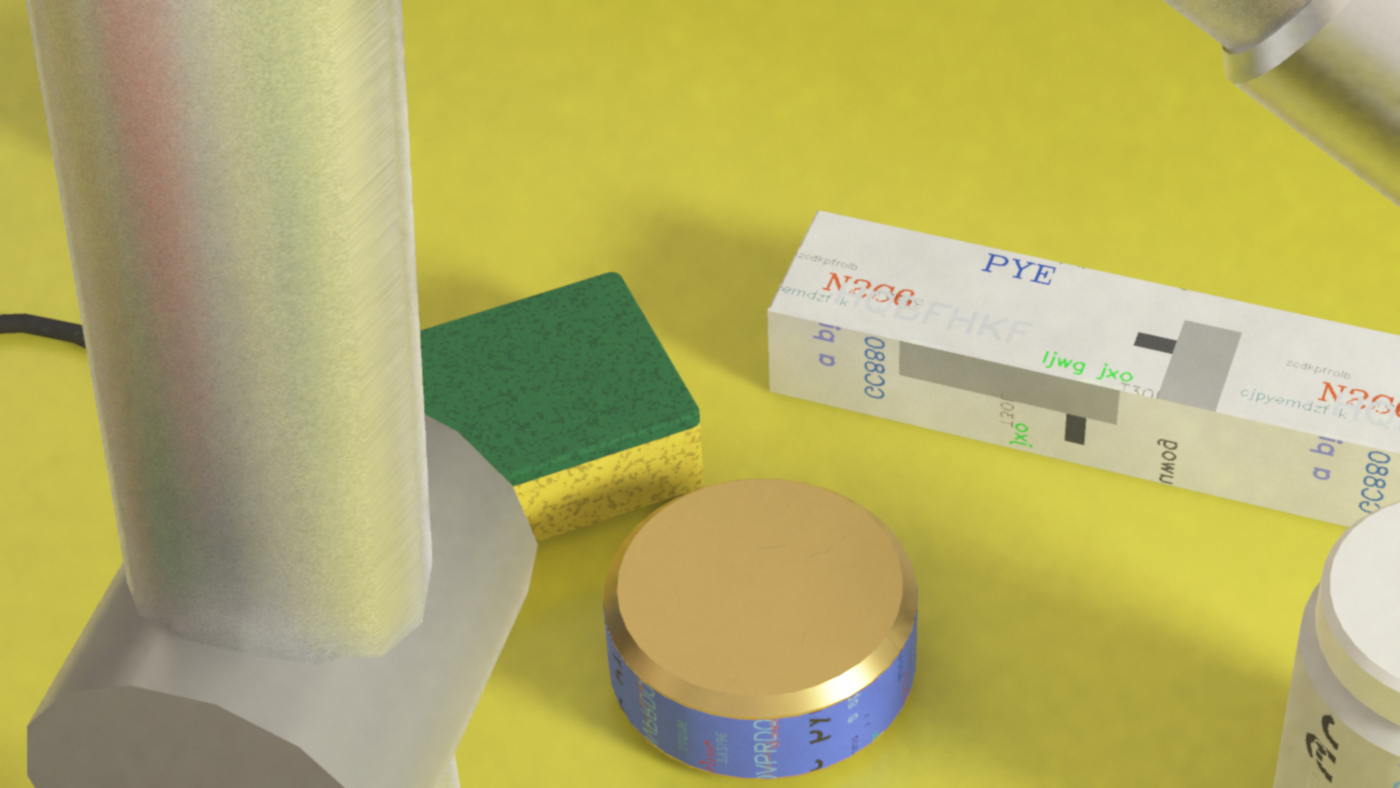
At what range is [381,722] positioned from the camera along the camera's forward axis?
58.1 cm

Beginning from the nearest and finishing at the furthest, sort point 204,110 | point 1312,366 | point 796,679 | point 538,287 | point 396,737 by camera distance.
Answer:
point 204,110 < point 396,737 < point 796,679 < point 1312,366 < point 538,287

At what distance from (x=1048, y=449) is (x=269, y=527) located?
1.217 feet

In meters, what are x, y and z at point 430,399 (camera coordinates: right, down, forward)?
(-0.078, 0.002, 0.851)

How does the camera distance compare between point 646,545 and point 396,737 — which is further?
point 646,545

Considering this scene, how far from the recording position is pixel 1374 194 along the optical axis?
946mm

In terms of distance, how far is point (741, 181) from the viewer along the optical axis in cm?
96.2

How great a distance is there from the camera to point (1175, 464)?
854 mm

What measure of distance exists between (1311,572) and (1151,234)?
14.6 cm

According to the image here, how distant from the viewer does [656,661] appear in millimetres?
777

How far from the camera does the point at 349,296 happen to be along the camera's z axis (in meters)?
0.512

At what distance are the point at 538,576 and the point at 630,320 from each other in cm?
8.2

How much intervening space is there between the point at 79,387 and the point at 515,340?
14.3 cm

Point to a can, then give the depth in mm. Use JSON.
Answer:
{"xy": [761, 628], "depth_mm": 784}

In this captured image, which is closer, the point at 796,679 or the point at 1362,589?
the point at 1362,589

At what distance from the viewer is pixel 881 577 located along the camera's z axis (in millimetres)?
795

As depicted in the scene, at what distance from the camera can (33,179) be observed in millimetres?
976

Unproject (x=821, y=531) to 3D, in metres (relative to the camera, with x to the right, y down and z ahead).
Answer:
(0.033, 0.038, 0.807)
